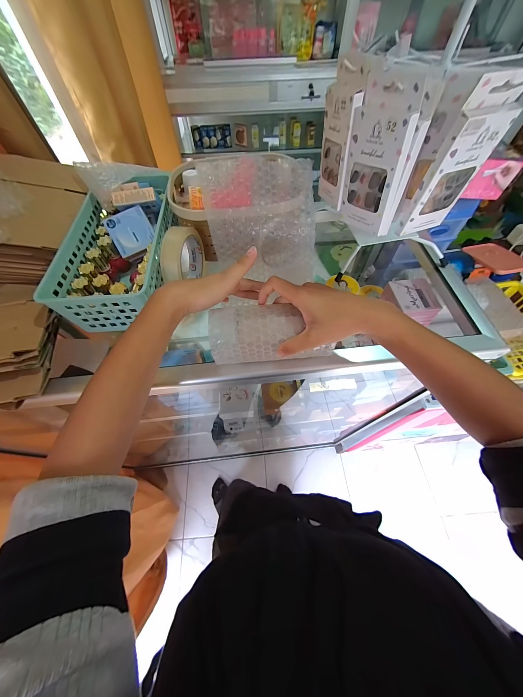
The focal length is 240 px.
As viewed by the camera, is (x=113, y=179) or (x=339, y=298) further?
(x=113, y=179)

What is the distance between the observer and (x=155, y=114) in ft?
3.363

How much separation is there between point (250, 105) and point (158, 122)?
21.63 inches

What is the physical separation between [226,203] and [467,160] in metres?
0.279

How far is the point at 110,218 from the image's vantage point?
1.231 feet

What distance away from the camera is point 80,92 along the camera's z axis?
0.670m

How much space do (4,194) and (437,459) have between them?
1.565 meters

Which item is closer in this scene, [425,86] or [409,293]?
[425,86]

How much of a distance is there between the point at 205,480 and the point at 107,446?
43.51 inches

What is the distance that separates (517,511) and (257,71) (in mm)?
1811

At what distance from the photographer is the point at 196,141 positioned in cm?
138.6

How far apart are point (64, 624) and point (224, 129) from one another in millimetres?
1853

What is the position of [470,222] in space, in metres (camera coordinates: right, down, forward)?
(1.745, -1.047, 1.993)

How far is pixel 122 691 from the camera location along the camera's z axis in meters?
0.155

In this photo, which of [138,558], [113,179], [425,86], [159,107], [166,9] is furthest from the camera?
[166,9]

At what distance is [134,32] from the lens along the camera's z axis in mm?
863

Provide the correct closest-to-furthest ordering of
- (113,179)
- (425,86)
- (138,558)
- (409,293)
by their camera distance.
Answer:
(425,86) < (113,179) < (409,293) < (138,558)

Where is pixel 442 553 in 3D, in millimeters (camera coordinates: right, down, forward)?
(782, 882, 1031)

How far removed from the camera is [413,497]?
3.750 feet

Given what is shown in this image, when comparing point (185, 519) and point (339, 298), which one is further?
point (185, 519)

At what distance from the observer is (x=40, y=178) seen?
386 millimetres

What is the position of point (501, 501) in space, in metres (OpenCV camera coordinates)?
(0.242, 0.155, 0.242)

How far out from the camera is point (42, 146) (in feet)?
1.591
